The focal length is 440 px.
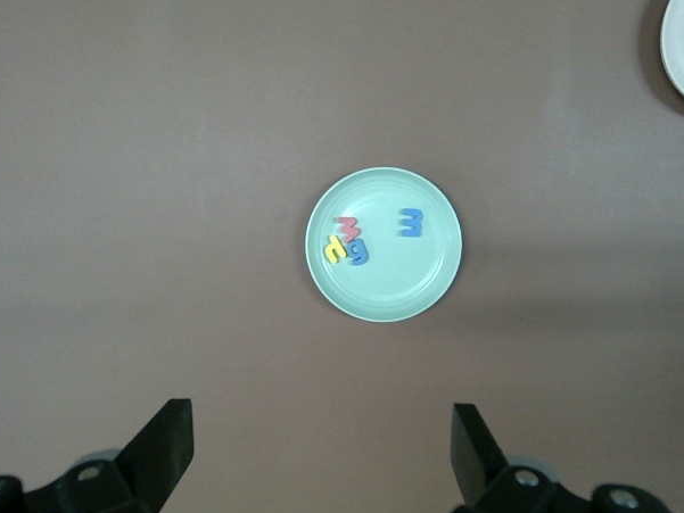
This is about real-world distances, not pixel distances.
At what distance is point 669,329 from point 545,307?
0.172m

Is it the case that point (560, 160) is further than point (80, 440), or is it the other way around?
point (80, 440)

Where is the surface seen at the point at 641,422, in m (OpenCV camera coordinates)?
(0.418, 0.232, 0.601)

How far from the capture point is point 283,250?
59.9 cm

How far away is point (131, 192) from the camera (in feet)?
1.972

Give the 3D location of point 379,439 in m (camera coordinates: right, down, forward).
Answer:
(0.053, 0.260, 0.623)

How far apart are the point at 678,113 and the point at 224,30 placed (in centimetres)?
59.3

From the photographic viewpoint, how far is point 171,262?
609 mm

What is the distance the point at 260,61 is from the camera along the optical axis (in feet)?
1.877

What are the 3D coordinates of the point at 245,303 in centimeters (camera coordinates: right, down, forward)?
(-13.3, 6.4, 61.0)

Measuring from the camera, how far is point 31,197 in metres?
0.609

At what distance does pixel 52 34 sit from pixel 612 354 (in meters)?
0.862

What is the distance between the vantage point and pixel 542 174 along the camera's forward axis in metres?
0.570

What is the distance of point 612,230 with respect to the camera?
1.880ft

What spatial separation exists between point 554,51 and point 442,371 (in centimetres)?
44.3

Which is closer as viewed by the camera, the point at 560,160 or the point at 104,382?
the point at 560,160

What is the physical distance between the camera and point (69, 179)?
1.979 ft

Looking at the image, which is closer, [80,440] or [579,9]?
[579,9]

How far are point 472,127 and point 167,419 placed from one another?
0.533 metres

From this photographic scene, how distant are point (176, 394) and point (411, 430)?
338 millimetres

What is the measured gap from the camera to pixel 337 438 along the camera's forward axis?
2.054ft
